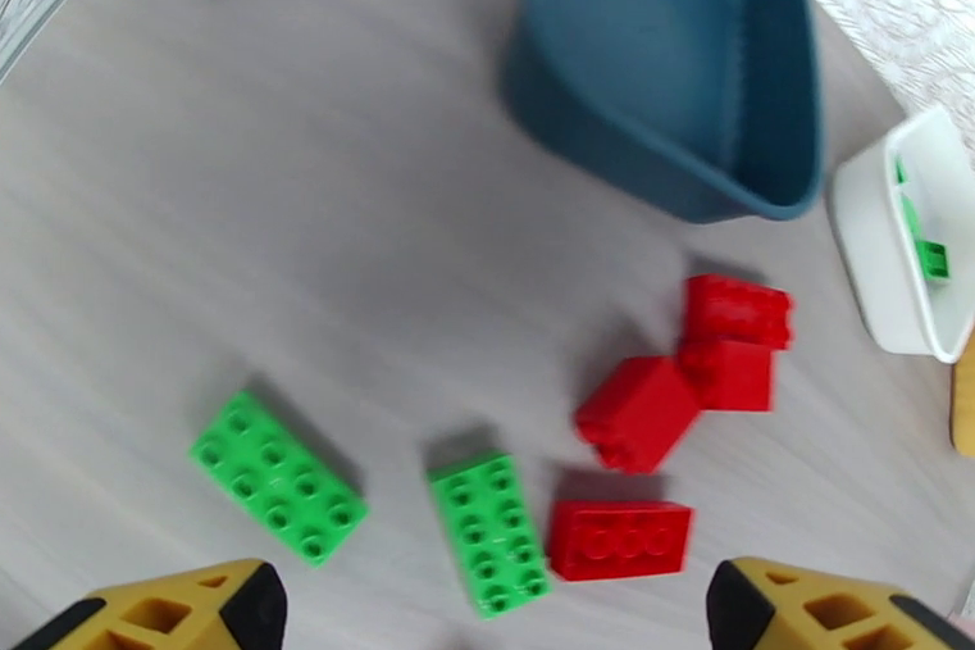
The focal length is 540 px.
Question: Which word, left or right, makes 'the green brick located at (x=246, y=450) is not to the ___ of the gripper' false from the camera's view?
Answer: left

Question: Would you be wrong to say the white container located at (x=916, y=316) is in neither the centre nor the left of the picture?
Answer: no

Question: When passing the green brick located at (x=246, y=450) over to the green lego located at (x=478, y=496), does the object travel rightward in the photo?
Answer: yes

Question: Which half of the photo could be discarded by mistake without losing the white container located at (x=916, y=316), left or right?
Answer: left

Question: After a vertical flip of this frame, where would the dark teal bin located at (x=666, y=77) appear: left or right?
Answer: right

